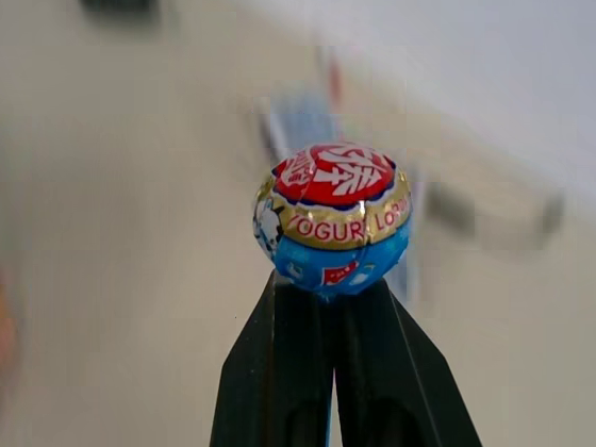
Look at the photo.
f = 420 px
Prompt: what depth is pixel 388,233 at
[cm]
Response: ~6.9 cm.

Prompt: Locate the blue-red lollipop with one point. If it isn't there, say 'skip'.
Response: 332,218

